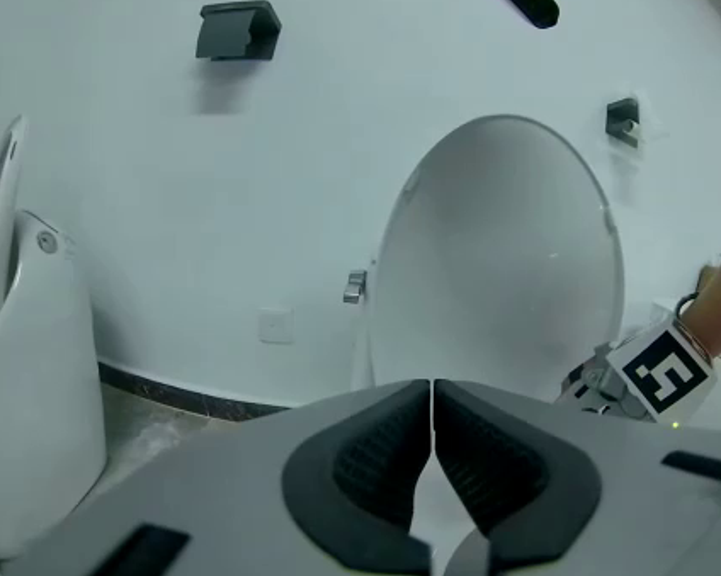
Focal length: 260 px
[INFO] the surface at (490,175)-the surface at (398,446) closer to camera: the surface at (398,446)
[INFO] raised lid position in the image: (504,259)
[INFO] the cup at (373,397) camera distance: not visible
